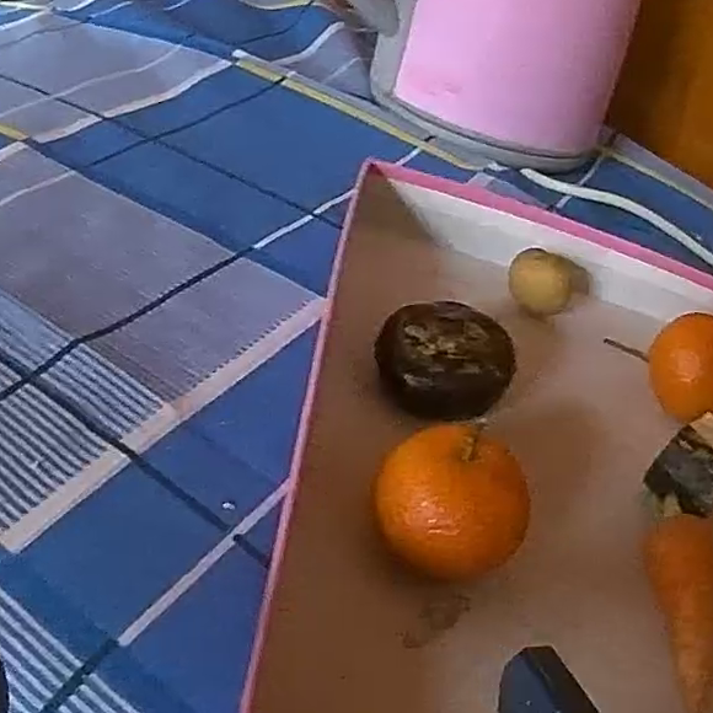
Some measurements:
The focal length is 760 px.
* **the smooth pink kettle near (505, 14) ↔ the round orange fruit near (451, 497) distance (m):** 0.300
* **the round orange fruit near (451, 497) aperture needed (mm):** 37
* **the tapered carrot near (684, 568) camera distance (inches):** 7.3
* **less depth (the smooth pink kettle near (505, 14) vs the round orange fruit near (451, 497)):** round orange fruit
